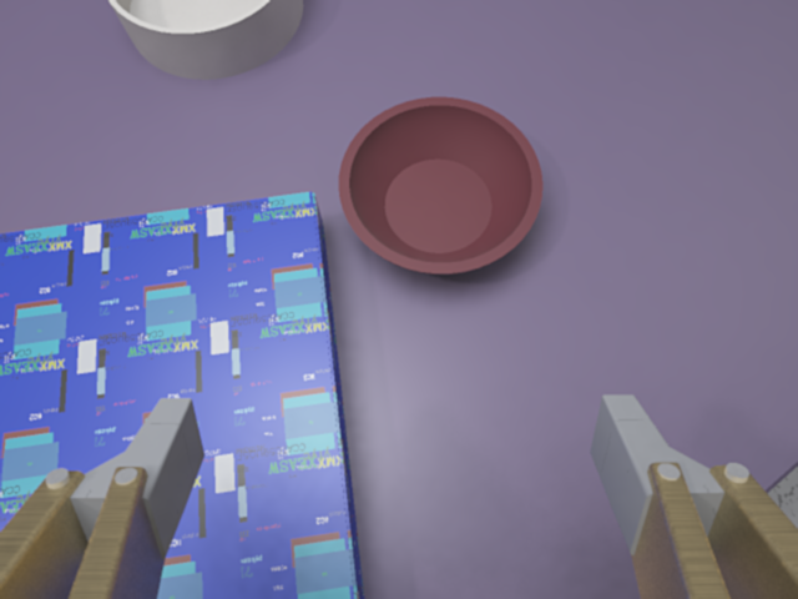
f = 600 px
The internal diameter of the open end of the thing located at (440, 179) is 8.2 cm.
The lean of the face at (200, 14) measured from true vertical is 90 deg.
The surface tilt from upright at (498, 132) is 25 deg.
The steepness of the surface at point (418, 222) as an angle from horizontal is 0 deg.
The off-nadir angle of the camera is 21 deg.
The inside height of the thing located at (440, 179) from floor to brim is 2.2 cm.
